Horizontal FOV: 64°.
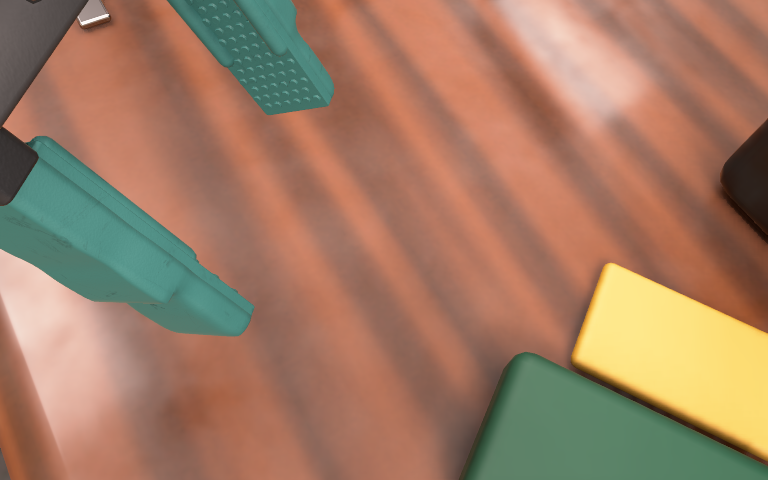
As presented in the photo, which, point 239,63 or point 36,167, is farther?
point 239,63

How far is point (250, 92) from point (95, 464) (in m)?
0.16

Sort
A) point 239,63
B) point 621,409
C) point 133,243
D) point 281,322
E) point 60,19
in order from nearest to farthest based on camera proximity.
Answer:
point 60,19
point 133,243
point 239,63
point 621,409
point 281,322

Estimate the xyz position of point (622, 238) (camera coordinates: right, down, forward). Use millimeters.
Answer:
(121, -1, 311)

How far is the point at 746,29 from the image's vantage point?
0.39 m

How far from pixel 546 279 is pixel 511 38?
0.523 feet

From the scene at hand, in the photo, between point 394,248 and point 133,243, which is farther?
point 394,248

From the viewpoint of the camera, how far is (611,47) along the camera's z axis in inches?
14.72

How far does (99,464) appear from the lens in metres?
0.24

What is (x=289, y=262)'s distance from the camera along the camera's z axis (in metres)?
0.29

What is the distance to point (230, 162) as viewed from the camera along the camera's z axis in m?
0.31

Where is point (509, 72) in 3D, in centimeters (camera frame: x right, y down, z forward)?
(7.3, -9.8, 35.8)

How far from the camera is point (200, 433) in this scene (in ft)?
0.83

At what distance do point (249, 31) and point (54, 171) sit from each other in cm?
8.8

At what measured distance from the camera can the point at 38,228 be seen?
123 mm

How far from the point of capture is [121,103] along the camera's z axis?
326 mm

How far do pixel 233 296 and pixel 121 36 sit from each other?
24.7cm

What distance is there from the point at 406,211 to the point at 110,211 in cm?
18.9

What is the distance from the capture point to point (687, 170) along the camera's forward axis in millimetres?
334

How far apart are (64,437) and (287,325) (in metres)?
0.10

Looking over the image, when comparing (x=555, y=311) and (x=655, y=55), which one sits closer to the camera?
(x=555, y=311)

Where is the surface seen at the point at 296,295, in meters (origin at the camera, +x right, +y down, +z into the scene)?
(-0.040, 0.026, 0.283)

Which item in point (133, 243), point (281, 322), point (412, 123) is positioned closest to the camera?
point (133, 243)
